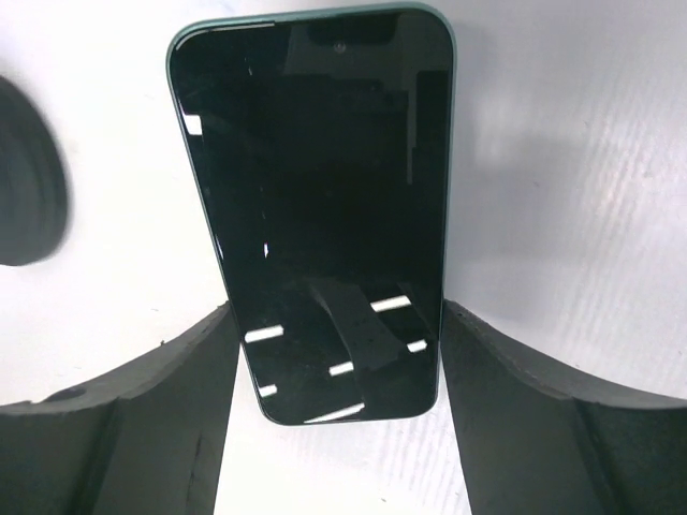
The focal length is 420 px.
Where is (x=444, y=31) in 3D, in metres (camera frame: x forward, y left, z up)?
(0.097, -0.023, 0.054)

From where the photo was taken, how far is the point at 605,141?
0.132m

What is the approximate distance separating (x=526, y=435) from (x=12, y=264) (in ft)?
0.991

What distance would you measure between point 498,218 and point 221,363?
0.348 ft

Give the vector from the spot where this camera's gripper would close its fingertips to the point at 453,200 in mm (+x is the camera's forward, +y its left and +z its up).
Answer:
(6, -42, 41)

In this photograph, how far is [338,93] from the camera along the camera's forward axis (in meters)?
0.104

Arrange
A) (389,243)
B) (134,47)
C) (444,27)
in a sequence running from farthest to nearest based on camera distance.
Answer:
(134,47)
(389,243)
(444,27)

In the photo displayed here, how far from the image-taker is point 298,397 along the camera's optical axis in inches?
6.05

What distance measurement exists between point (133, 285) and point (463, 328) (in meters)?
0.191

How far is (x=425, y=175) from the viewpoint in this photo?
113 millimetres

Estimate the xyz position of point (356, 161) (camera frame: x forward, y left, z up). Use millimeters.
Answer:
(112, -3, 27)

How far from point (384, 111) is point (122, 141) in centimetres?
15.9

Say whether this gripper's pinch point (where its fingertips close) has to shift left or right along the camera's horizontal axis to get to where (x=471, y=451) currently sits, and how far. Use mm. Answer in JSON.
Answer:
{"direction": "right", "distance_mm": 36}

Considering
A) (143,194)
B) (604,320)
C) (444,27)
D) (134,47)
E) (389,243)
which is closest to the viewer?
(444,27)

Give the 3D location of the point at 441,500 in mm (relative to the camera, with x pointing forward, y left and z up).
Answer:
(197, -46, -113)

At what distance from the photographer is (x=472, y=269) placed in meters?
0.160

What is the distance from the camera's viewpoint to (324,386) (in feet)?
0.493

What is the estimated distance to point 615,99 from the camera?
0.128m

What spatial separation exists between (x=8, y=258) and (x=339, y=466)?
234mm

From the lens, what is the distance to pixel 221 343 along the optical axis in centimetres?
12.1

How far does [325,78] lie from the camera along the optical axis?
102 millimetres

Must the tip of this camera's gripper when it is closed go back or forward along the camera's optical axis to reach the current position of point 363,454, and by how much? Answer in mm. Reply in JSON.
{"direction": "forward", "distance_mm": 57}

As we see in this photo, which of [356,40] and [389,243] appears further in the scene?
[389,243]

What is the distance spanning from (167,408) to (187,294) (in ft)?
0.474

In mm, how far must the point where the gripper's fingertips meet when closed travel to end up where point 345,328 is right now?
12

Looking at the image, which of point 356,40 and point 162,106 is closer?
point 356,40

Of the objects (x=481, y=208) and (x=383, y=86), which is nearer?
(x=383, y=86)
